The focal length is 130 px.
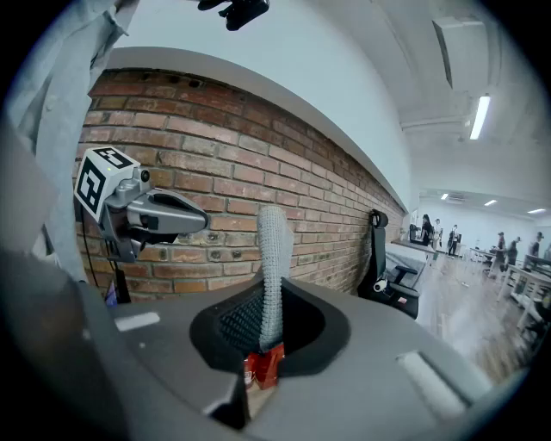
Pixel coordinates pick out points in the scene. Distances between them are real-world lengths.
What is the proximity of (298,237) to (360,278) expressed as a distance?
1.192 m

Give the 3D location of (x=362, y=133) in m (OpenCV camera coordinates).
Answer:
(0.502, -0.489, 0.598)

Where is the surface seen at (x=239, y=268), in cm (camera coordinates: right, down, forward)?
(-14.1, 20.2, 48.2)

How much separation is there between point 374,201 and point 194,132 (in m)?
1.541

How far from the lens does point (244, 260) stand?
48.8 centimetres

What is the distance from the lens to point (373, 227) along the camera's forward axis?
3.052ft

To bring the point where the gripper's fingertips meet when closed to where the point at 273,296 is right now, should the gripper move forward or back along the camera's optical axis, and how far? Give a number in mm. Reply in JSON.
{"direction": "back", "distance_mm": 23}

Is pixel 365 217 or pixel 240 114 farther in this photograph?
pixel 365 217

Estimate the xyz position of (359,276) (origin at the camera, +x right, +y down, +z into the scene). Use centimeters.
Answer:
(90.9, 65.2, 119.9)

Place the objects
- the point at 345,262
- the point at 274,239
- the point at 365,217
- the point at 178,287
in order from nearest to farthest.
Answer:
the point at 274,239 → the point at 178,287 → the point at 345,262 → the point at 365,217

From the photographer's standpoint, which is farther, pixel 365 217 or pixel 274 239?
pixel 365 217

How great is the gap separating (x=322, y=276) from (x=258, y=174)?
0.734 metres

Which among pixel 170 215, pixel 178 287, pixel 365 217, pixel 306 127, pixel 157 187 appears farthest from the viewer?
pixel 365 217

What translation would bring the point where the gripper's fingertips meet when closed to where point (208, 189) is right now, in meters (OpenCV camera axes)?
(-0.211, -0.141, 0.286)

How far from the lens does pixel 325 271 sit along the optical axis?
0.803 m

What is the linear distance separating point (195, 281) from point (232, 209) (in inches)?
11.49

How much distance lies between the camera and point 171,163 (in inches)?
12.54

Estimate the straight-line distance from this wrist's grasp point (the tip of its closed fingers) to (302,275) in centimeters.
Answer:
65.3

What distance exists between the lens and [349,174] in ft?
2.692

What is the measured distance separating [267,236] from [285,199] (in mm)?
465

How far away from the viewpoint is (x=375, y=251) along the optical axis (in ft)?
2.936

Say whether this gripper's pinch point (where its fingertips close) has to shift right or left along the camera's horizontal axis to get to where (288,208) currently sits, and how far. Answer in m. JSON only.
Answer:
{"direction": "right", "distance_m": 0.065}

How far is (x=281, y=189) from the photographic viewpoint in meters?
0.540

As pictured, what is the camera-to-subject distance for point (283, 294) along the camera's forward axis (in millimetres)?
84

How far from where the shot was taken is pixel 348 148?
0.647m

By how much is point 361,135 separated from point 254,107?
59.8 cm
